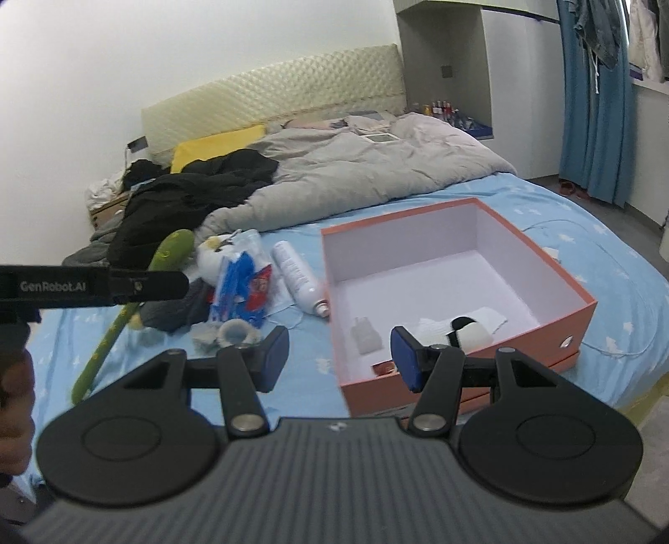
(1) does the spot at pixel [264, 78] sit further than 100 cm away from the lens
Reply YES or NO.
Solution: YES
